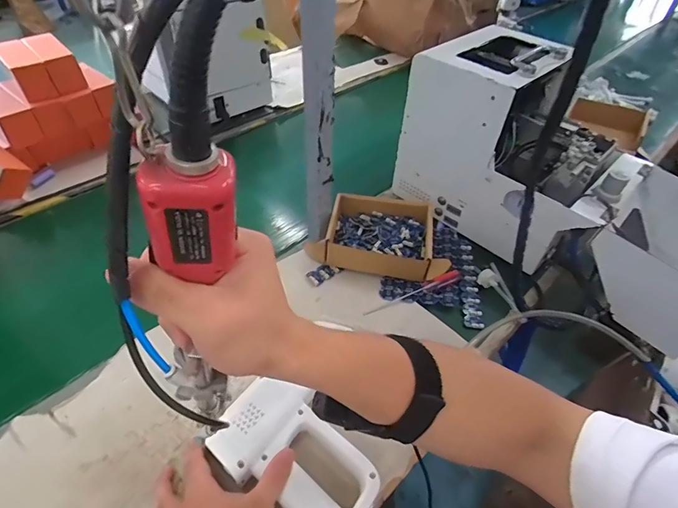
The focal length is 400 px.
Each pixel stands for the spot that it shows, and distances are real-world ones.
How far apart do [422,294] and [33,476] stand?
0.524 meters

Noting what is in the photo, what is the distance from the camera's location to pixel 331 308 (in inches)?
23.13

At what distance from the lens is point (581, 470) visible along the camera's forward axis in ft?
0.897

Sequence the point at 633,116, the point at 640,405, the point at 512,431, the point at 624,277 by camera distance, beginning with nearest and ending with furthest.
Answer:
the point at 512,431 < the point at 624,277 < the point at 640,405 < the point at 633,116

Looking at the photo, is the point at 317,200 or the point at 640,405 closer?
the point at 317,200

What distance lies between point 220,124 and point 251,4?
0.856 feet

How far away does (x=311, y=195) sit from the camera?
62.7 cm

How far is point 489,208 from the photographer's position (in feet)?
2.109

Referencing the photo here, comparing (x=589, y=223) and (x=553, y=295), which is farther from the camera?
(x=553, y=295)

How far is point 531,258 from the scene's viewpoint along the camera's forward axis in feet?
2.098

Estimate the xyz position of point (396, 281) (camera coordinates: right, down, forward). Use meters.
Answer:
(0.091, 0.043, 0.633)

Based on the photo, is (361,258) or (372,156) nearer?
(361,258)

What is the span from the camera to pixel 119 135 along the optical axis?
0.524ft

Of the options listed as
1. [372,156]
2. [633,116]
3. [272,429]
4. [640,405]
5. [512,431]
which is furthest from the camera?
[372,156]

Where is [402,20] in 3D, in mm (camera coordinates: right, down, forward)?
(193, -713, 1216)

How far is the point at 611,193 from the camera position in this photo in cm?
56.6

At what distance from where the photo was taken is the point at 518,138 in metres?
0.656

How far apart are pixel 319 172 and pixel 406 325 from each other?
0.850 feet

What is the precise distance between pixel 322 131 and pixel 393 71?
0.782 metres

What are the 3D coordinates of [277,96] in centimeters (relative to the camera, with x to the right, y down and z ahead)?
(-16.5, -42.3, 107.0)

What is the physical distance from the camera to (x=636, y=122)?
3.458ft

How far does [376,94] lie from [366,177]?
1.278 ft

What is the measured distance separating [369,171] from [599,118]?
79.8 centimetres
